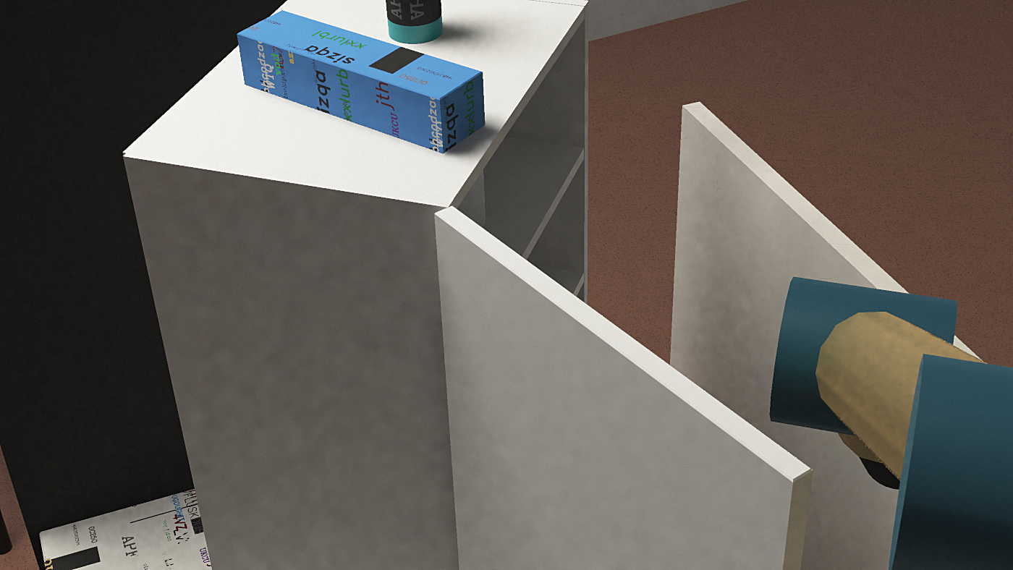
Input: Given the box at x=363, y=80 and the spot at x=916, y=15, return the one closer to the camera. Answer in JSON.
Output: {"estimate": "box at x=363, y=80"}
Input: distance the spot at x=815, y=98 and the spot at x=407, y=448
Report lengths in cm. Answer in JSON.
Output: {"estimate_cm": 254}
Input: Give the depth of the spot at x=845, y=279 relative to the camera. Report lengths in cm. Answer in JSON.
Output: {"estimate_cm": 124}
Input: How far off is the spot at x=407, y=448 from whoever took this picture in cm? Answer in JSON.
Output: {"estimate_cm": 104}
